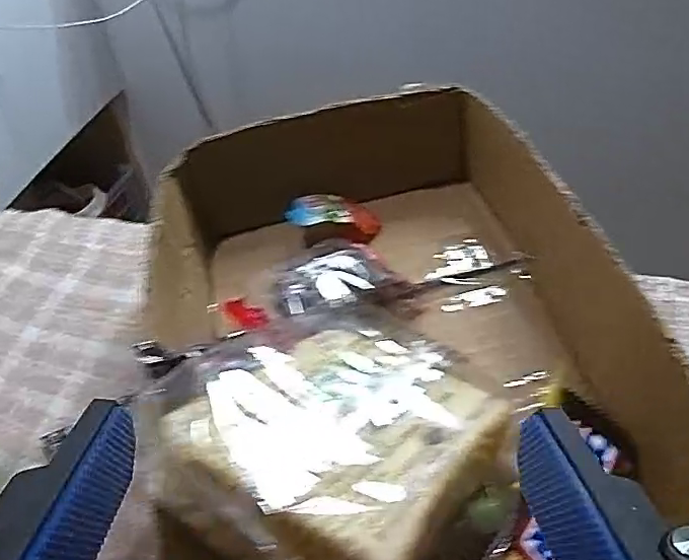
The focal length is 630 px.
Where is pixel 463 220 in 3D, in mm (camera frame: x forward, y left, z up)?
(325, -63, 31)

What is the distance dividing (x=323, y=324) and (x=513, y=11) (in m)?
0.488

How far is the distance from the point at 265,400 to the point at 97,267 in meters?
0.214

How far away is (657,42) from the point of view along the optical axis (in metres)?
0.540

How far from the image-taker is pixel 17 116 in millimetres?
632

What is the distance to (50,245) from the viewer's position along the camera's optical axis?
1.205 feet

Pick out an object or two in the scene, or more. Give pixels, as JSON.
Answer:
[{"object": "clear-bagged bread loaf", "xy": [348, 461]}]

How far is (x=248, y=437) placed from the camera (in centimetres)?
16.1

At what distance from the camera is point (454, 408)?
19.4cm

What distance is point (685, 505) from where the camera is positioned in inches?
6.90

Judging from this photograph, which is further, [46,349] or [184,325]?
[46,349]

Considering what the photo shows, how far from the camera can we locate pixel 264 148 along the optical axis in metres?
0.318

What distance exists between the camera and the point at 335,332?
21.3 centimetres

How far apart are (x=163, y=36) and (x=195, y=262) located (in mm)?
532

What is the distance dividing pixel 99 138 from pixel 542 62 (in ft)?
2.006

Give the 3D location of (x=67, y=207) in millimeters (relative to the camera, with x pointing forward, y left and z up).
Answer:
(832, 398, 102)

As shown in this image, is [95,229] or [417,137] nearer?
[417,137]

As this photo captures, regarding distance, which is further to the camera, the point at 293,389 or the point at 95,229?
the point at 95,229
